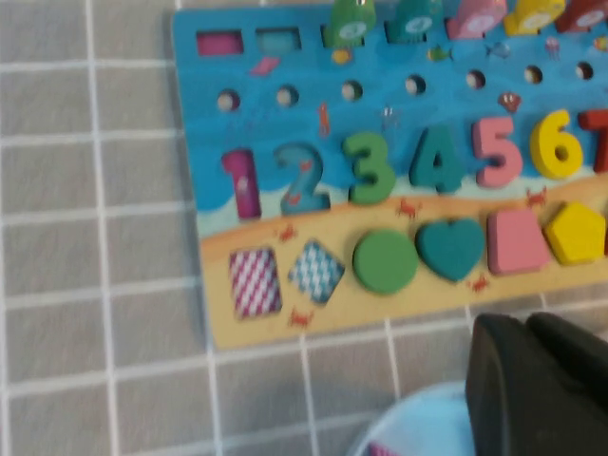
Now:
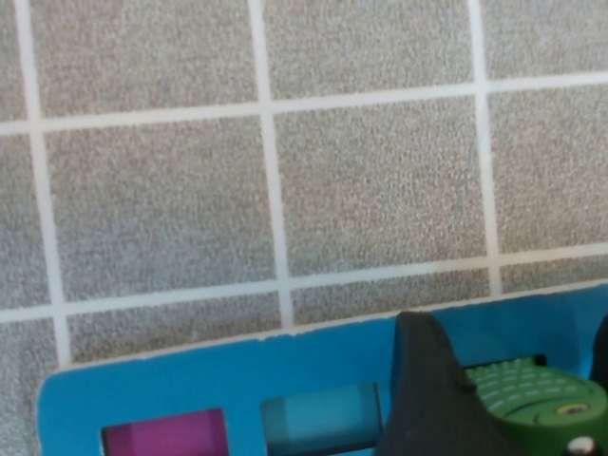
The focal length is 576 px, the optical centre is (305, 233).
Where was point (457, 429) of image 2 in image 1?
on the gripper
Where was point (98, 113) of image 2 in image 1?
out of view
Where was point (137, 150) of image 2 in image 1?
out of view
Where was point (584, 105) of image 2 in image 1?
out of view
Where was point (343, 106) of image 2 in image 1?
out of view
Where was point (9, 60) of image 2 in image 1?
out of view
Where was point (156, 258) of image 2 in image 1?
out of view
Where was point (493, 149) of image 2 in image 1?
out of view
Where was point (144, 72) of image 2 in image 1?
out of view
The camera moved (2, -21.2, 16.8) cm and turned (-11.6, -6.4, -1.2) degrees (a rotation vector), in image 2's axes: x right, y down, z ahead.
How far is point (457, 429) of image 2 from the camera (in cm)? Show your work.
In image 1: it moves with the camera, so can't triangulate
Depth by eye ~ 7.0 cm
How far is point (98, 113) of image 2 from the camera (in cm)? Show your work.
In image 1: out of view, so can't triangulate
Depth by eye ~ 12.6 cm
